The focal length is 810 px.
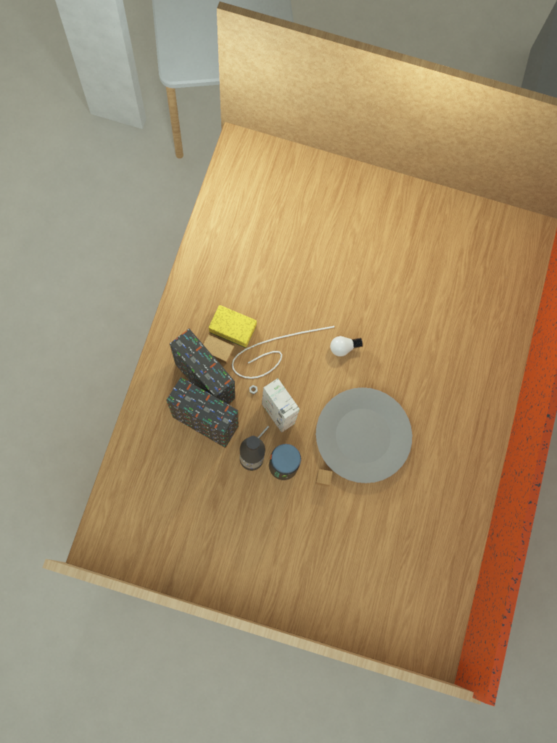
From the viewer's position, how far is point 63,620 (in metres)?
2.522

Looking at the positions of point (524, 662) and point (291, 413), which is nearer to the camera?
point (291, 413)

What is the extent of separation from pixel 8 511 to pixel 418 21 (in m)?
2.349

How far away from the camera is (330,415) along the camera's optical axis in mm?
2053

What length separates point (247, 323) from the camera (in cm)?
208.1

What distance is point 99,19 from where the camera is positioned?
2430mm

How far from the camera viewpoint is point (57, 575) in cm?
255.6

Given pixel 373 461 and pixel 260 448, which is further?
pixel 373 461

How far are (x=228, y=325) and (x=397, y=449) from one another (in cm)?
52.9

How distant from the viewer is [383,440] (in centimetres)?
205.2

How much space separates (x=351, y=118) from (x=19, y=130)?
1440mm

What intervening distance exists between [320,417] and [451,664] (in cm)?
66.1

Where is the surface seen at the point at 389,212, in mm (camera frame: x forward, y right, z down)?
(2222, 302, -432)

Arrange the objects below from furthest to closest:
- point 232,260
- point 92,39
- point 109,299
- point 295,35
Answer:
point 109,299 > point 92,39 > point 232,260 > point 295,35

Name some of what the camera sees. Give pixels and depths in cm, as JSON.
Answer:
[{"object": "bulb", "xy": [344, 345], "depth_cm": 206.5}]

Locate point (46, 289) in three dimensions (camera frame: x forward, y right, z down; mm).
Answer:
(2800, -799, -283)

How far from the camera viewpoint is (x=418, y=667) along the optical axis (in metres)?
1.918

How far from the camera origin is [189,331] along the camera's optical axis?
6.296 feet
